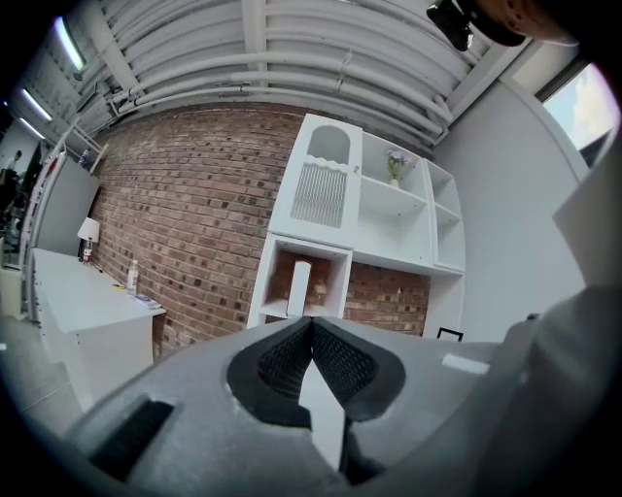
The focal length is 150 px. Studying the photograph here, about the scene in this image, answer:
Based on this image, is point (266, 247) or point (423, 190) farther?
point (423, 190)

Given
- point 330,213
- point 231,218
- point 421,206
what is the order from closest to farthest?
point 330,213 → point 421,206 → point 231,218

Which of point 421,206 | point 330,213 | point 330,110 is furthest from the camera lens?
point 330,110

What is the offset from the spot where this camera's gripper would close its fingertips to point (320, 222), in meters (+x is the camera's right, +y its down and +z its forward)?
(0.021, -0.133, 0.387)

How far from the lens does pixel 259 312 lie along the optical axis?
1.398ft

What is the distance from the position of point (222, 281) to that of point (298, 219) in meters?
0.56

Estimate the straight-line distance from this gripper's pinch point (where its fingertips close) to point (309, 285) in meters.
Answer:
0.65

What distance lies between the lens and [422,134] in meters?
0.99

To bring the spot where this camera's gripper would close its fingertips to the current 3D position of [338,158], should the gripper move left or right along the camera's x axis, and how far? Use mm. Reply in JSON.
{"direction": "right", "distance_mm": 107}

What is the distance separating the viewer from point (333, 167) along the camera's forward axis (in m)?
0.55

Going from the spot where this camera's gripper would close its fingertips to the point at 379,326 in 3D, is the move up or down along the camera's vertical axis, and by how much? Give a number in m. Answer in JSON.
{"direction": "down", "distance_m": 0.429}

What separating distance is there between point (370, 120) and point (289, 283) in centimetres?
162.7

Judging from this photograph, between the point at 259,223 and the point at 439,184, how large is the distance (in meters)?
1.23

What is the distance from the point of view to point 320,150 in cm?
56.2

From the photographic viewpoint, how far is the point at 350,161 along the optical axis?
565mm

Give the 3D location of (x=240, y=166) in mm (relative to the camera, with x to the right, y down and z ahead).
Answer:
(-469, -526, 845)

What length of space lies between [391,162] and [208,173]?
113.5 centimetres

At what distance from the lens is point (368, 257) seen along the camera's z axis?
1.901 ft

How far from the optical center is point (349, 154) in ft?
1.89

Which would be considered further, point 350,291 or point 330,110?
point 330,110

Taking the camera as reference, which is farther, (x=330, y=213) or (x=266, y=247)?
(x=330, y=213)

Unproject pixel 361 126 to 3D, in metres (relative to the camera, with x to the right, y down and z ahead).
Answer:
(0.458, -1.109, 1.102)

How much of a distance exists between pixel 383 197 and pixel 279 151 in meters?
0.75

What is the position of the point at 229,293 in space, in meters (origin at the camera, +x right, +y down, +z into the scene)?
(-0.431, 0.253, 0.695)

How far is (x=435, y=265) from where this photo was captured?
0.54 meters

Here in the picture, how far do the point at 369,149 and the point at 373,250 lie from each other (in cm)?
61.2

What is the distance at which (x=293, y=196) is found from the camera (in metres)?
0.50
